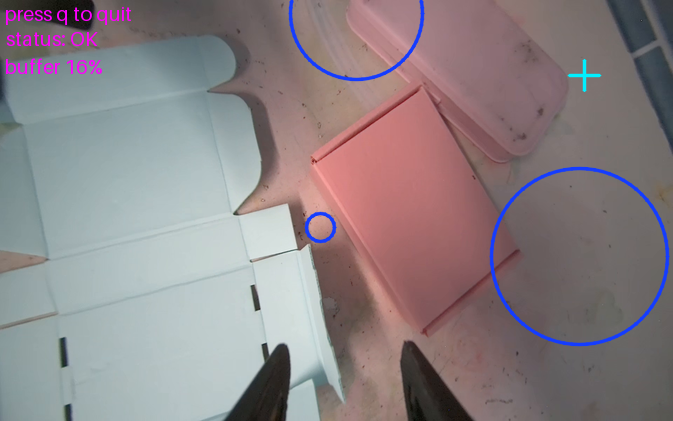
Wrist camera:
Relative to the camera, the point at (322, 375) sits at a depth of 20.7 centimetres.
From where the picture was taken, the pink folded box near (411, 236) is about 17.8 centimetres away.
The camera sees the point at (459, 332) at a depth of 22.6 centimetres.
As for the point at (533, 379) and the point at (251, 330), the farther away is the point at (533, 379).
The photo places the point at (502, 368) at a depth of 23.1 centimetres.
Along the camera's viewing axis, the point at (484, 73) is 20.3 centimetres out.
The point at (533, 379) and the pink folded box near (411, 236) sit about 20.1 centimetres from each other.
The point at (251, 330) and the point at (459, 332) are 19.0 centimetres apart.
